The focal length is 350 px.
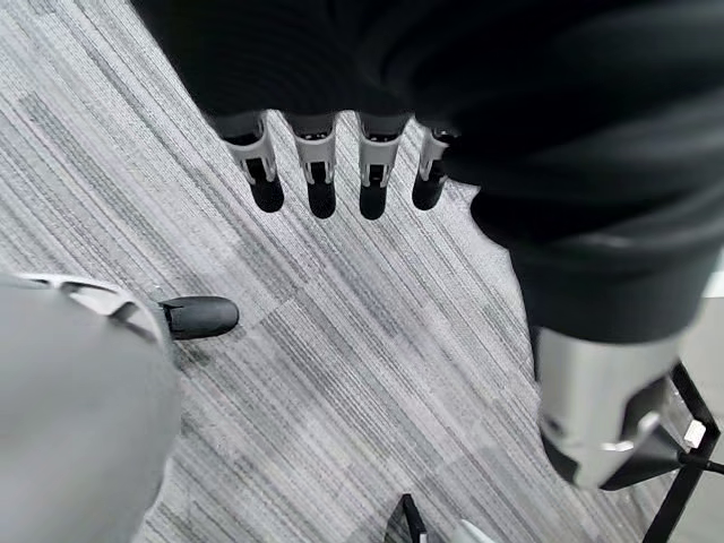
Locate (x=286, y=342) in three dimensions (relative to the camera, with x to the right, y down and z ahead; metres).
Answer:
(-0.143, 0.086, 0.608)

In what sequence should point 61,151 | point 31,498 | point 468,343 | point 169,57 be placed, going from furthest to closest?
1. point 468,343
2. point 61,151
3. point 31,498
4. point 169,57

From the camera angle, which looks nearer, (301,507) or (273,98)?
(273,98)

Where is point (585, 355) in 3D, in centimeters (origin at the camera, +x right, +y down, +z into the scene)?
(4.0, 1.2, 6.6)

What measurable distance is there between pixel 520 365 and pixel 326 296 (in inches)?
17.24

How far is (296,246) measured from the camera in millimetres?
625

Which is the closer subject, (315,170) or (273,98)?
(273,98)

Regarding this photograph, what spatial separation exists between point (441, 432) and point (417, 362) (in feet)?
0.466

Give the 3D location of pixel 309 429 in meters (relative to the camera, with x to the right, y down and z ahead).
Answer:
(-0.104, 0.235, 0.607)

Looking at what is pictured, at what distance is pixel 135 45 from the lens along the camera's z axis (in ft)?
1.895

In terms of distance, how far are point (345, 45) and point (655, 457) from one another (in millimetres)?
1054

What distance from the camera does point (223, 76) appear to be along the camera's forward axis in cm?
7.6

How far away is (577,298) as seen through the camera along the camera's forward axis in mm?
59

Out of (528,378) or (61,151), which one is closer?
(61,151)

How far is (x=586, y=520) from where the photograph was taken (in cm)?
76.9

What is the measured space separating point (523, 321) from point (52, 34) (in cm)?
97.3

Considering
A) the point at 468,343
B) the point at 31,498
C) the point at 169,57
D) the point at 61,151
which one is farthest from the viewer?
the point at 468,343

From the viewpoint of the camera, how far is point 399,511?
64.2cm

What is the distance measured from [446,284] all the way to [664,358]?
0.650 metres

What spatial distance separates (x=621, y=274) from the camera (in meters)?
0.053

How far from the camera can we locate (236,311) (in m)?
0.568

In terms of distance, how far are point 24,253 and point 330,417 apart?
20.52 inches

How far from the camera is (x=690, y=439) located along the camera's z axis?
0.904m
